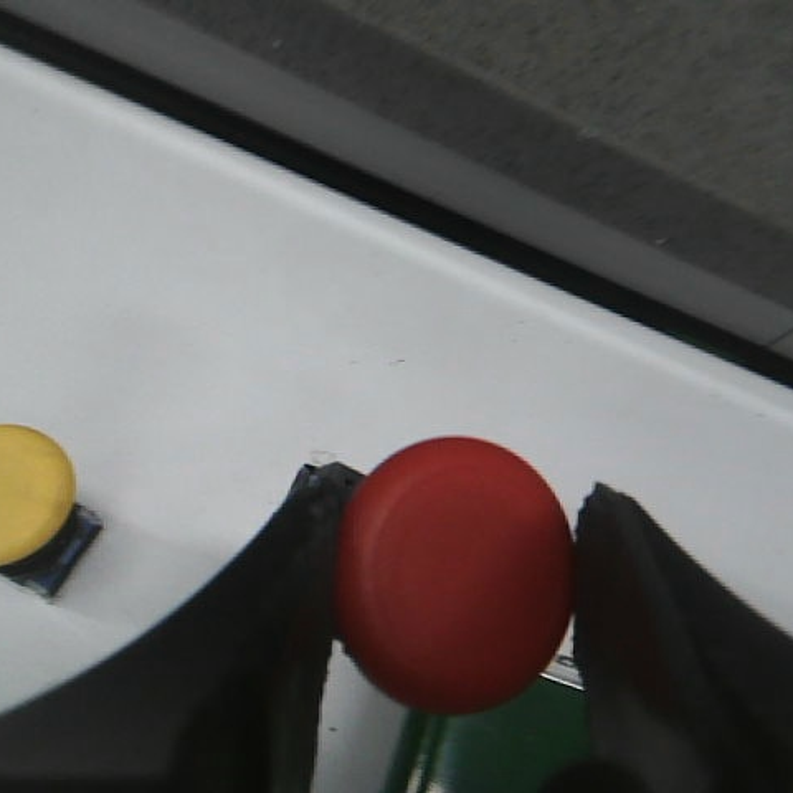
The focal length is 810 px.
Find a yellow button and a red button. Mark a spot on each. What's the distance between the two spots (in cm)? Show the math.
Yellow button: at (0, 478), depth ≈ 21.5 cm
Red button: at (455, 537), depth ≈ 11.5 cm
Difference across the image ≈ 12.0 cm
Depth difference = 21.5 - 11.5 = 10.0 cm
Distance = √(difference across the image² + depth difference²) = √(12.0² + 10.0²) = 15.6 cm
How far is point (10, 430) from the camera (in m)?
0.221
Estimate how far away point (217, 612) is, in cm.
8.3
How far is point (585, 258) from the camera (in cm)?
37.4
